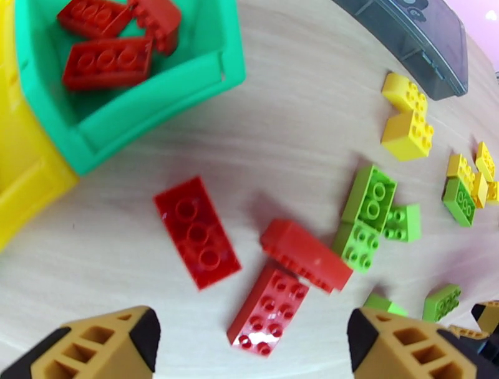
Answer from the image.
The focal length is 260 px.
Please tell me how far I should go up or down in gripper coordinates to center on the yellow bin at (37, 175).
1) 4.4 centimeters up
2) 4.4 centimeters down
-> 1
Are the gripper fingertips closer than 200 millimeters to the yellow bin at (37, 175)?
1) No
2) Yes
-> 2
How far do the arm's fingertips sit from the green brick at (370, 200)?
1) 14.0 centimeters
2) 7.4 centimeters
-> 1
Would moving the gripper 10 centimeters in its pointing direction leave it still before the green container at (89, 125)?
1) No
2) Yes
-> 1
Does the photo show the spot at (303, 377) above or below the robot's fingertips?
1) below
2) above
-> 1
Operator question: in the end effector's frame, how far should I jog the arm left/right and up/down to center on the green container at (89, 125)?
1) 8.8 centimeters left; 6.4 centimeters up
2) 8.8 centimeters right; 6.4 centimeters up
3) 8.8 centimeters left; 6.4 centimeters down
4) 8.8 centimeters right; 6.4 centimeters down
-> 1
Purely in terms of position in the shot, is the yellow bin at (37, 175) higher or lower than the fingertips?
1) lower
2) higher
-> 2
